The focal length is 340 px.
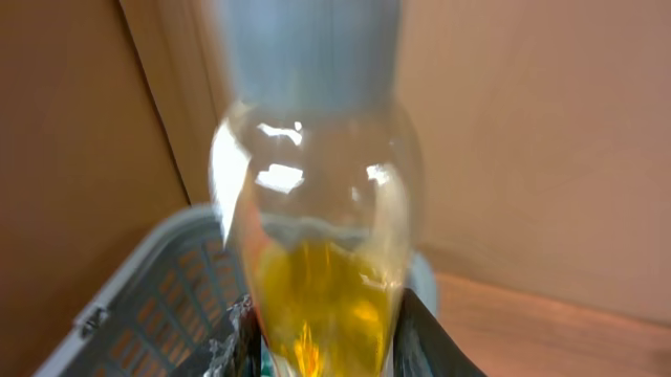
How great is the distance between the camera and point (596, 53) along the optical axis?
0.373 meters

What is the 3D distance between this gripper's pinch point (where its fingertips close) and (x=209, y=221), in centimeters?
30.7

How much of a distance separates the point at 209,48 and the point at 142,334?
414mm

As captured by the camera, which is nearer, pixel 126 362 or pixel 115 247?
pixel 126 362

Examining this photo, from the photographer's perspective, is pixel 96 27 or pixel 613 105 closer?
pixel 613 105

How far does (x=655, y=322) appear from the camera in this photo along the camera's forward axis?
0.577 m

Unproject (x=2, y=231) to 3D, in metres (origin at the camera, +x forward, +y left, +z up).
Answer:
(0.391, 0.388, -0.050)

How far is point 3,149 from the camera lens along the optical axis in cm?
38.0

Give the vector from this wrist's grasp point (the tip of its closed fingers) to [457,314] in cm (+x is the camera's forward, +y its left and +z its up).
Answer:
(49.0, -21.0, -18.3)

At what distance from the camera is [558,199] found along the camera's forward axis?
1.659 ft

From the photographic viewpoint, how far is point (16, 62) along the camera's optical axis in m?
0.379

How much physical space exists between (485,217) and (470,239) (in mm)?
62

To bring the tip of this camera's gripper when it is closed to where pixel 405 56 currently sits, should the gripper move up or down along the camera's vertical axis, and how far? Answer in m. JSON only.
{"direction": "up", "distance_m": 0.204}

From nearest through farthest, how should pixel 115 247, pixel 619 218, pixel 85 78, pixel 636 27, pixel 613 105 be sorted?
pixel 636 27
pixel 613 105
pixel 85 78
pixel 619 218
pixel 115 247

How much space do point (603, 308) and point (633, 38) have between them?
0.469 meters

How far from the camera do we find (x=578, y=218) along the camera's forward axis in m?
0.517

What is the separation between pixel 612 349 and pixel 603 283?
10.6 cm

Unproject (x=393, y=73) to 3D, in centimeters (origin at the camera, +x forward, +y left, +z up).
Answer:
(44.5, -7.4, 15.1)

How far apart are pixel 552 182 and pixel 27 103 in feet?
2.258

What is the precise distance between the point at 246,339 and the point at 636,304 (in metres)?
0.784

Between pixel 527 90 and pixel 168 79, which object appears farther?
pixel 168 79

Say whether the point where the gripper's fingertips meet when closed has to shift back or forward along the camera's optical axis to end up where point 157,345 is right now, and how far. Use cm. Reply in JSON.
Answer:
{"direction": "forward", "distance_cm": 26.5}

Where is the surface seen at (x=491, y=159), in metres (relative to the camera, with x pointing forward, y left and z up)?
(0.496, -0.225, 0.043)

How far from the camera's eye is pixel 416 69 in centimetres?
44.3

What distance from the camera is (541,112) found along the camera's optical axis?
43.1 centimetres

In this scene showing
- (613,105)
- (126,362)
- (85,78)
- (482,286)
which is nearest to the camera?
(126,362)

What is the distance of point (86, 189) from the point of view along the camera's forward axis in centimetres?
48.0
